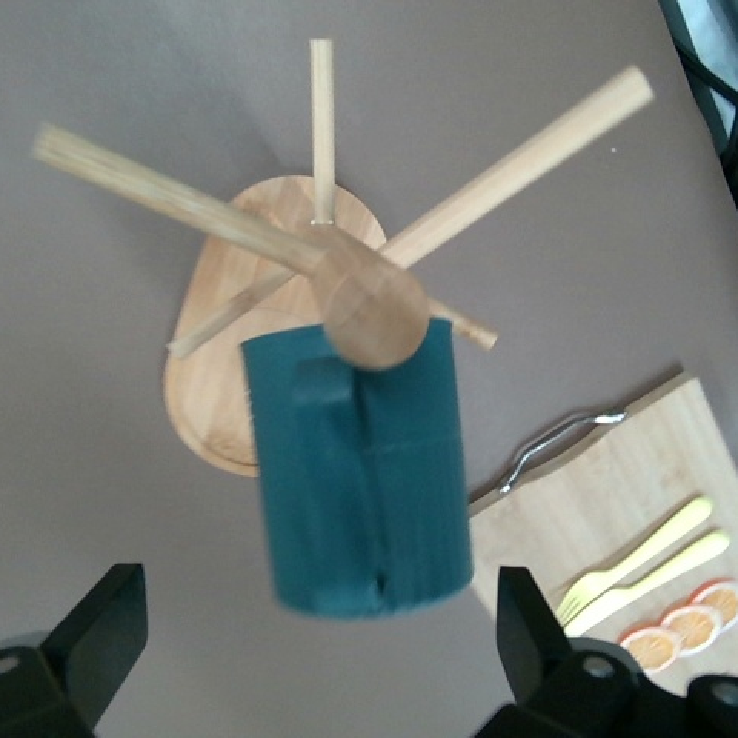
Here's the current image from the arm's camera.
Query: Where does the teal-green cup sit laterally compared with the fingertips? [meters] Digits only. Positive means right.
Result: 0.011
Query: How much more must the gripper move forward for its fingers to be level with the teal-green cup? [meters] Digits only.
Result: 0.009
Query: on the wrist cam picture how far up or down is the teal-green cup from where the fingers aim
[meters] Digits only. Count down as positive.
Result: -0.031
